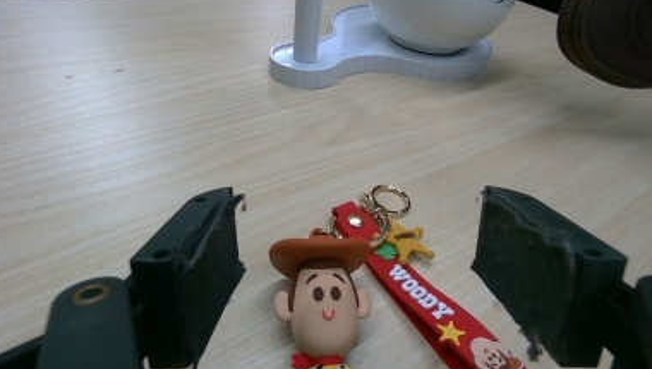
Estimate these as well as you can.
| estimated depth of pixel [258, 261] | 17 centimetres |
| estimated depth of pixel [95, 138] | 22 centimetres |
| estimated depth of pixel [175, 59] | 31 centimetres |
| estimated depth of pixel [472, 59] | 35 centimetres |
